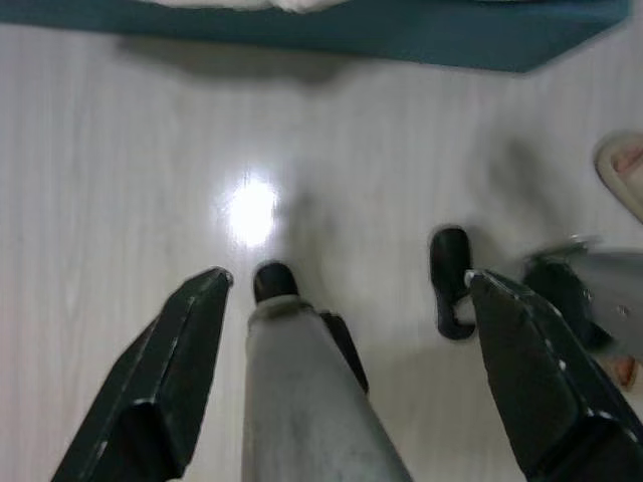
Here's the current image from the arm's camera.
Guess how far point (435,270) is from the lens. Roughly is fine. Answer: 62 centimeters
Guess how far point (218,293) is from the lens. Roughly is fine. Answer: 10 centimeters
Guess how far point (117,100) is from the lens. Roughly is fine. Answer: 60 centimeters
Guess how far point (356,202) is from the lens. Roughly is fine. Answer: 64 centimeters
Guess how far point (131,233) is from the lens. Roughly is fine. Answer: 61 centimeters
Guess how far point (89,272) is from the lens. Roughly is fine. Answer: 61 centimeters
